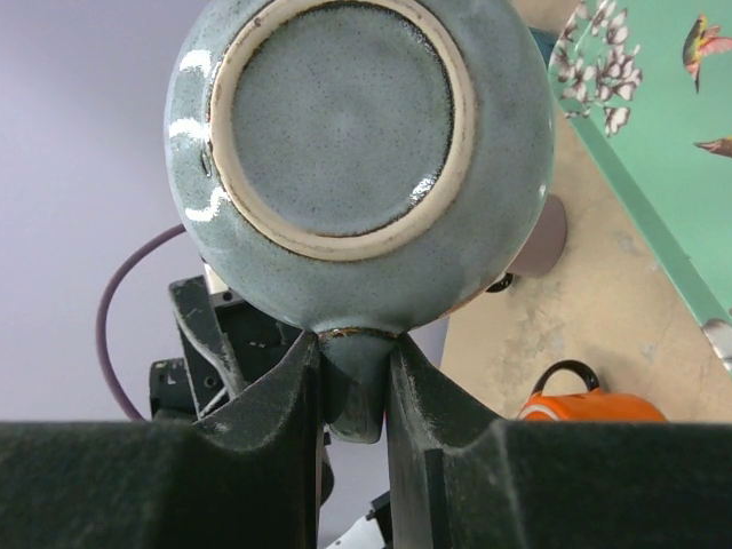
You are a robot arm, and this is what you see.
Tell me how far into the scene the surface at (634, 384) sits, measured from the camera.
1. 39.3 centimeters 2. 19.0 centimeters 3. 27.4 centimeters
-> 1.
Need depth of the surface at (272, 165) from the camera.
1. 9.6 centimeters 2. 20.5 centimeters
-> 1.
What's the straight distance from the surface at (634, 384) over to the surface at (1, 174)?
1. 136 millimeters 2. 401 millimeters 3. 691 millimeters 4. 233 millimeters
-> 3.
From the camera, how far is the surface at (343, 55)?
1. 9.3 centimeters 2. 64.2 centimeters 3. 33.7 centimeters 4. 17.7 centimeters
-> 1.
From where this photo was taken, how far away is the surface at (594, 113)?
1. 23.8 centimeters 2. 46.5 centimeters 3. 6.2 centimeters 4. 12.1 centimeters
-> 2.
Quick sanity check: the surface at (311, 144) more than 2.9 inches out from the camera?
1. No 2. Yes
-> 2.
